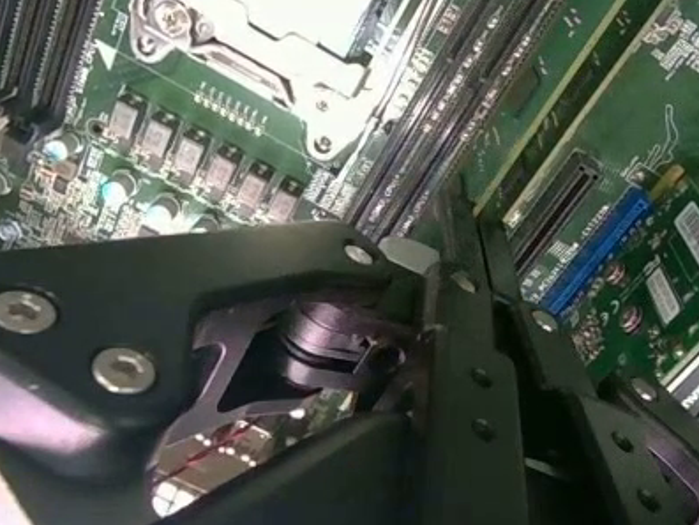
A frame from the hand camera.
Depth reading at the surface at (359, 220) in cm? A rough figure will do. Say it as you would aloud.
twenty-two centimetres
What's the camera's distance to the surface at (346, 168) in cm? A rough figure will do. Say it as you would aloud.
twenty-one centimetres
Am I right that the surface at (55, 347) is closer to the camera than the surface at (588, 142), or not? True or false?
true
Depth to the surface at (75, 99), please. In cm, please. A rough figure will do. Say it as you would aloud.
twenty-two centimetres
